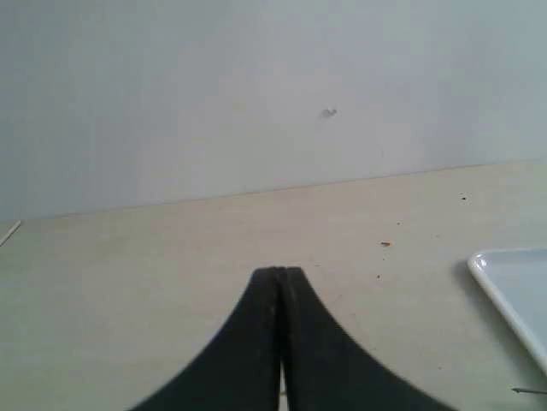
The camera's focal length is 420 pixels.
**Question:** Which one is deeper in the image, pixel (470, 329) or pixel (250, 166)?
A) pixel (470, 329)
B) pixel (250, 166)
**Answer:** B)

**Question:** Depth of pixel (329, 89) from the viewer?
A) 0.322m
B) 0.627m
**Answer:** B)

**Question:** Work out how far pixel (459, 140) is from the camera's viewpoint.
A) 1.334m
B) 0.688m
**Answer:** B)

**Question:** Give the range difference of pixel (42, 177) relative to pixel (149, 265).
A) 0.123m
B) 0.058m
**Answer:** A)

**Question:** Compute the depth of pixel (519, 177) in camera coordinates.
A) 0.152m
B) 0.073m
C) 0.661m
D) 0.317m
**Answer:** C)

